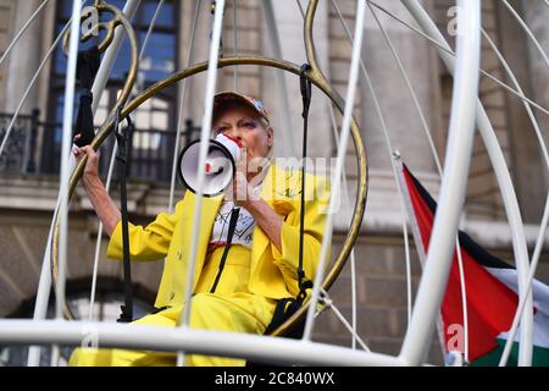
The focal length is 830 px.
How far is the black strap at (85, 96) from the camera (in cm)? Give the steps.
Edges: (89, 48), (82, 147)
Physical size ≈ 26.5 cm
Size in the image = √((89 - 82)² + (147 - 48)²) = 99 px
Distance from the camera = focal length × physical size / size in the image = 830 × 26.5 / 99 = 222.2 cm
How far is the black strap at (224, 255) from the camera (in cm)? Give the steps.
Edges: (237, 207), (214, 292)
Physical size ≈ 25.1 cm
Size in the image = √((237 - 214)² + (292 - 207)²) = 88 px
Distance from the camera = focal length × physical size / size in the image = 830 × 25.1 / 88 = 236.7 cm
